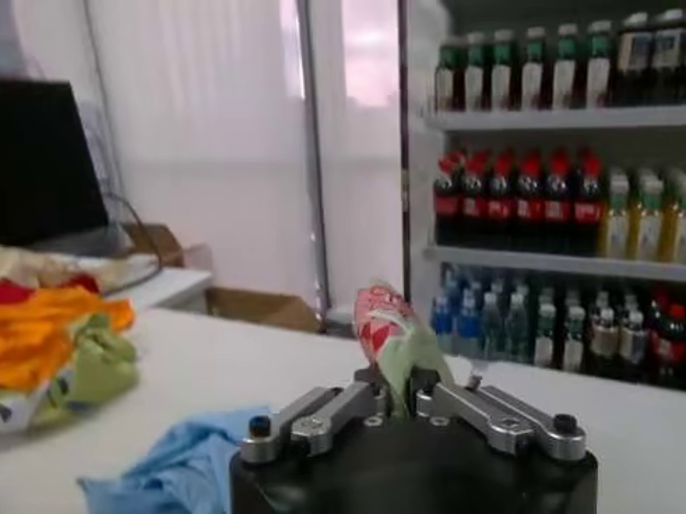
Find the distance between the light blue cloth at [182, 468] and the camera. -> Approximately 0.37 m
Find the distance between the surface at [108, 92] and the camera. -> Approximately 2.40 m
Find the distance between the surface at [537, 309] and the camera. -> Approximately 1.26 m
